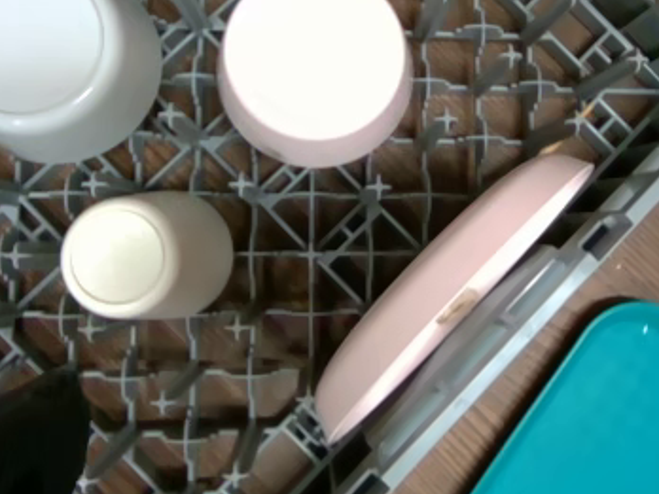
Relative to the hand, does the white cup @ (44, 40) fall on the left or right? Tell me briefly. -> Left, that's it.
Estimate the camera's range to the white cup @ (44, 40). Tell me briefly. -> Looks like 314 mm.
